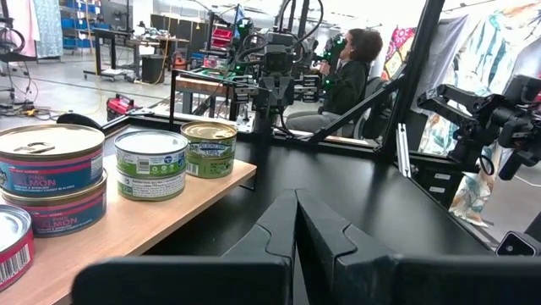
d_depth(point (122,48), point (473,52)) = 5.1 feet
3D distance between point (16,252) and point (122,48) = 16.7 feet
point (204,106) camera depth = 7.1 feet
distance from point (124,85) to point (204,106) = 8.8 feet
